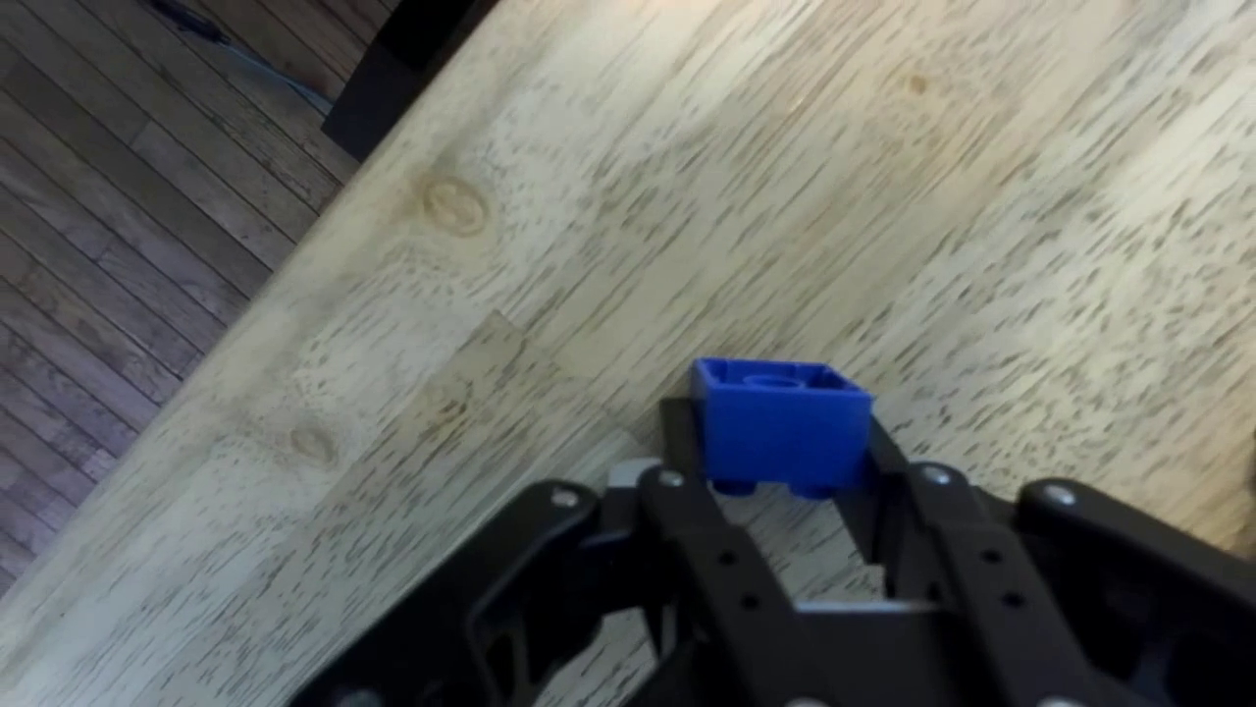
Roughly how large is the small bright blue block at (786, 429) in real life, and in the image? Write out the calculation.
Physical size: about 3.3 cm
Endpoints: (698, 424), (869, 434)
Size in the image = sqrt((869 - 698)^2 + (434 - 424)^2) = 171 px
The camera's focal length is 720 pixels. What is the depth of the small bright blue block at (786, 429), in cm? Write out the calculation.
Distance = focal length * physical size / size in the image = 720 * 3.3 / 171 = 13.9 cm
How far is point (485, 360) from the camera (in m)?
0.17
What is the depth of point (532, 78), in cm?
15.7
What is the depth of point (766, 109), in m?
0.16
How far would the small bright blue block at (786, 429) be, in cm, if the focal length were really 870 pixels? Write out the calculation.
Distance = focal length * physical size / size in the image = 870 * 3.3 / 171 = 16.8 cm
